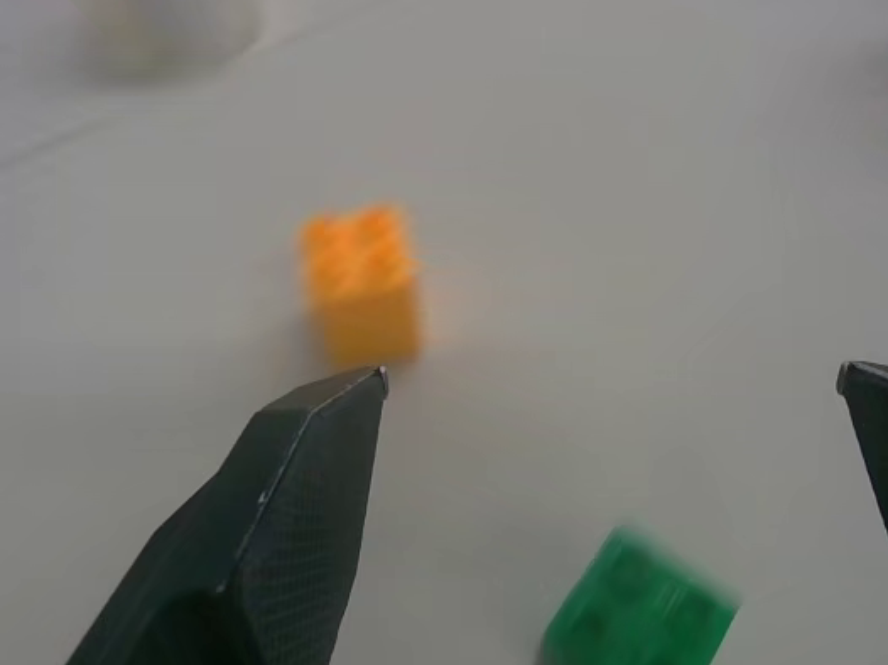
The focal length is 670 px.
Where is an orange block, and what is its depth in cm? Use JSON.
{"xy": [362, 272], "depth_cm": 19.0}
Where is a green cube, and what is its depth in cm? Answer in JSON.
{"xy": [635, 635], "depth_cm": 13.9}
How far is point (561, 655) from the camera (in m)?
0.140
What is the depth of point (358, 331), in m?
0.195
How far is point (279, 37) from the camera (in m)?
0.332
